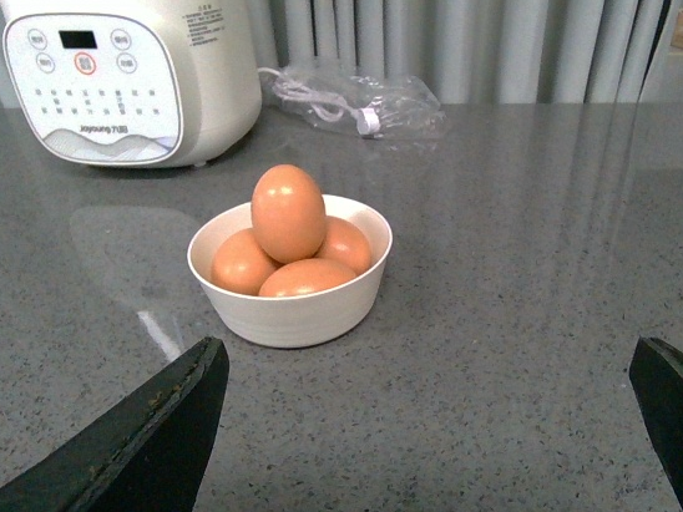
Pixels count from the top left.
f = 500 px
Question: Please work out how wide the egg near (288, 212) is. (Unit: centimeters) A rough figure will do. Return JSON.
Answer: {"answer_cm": 4}

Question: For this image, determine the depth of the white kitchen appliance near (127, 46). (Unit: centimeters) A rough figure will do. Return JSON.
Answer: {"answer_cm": 41}

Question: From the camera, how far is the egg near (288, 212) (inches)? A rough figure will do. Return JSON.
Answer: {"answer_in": 11}

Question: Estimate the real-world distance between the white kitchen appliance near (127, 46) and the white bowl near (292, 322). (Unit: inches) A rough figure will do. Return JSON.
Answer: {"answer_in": 12}

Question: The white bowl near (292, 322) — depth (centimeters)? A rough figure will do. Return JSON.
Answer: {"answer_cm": 25}

